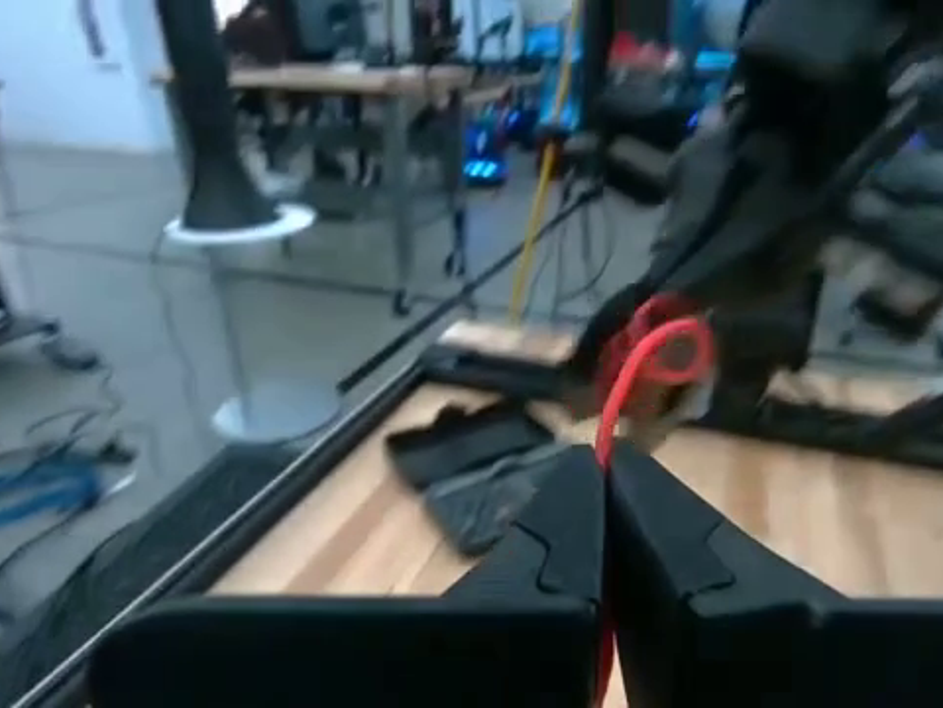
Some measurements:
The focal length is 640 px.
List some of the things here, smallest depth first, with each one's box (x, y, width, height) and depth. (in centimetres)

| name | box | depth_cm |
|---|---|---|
| white round stand | [165, 205, 177, 239] | 212.7 |
| wooden desk | [151, 63, 391, 252] | 259.3 |

